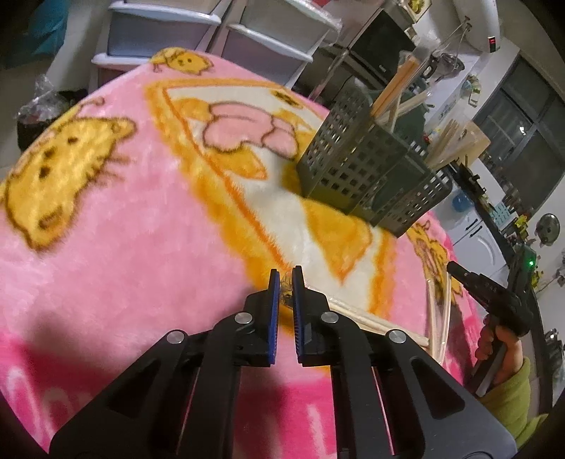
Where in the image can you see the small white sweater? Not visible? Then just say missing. missing
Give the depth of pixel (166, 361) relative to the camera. 5.2 centimetres
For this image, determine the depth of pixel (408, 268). 25.4 centimetres
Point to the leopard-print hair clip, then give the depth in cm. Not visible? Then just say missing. missing
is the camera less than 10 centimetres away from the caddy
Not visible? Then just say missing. no
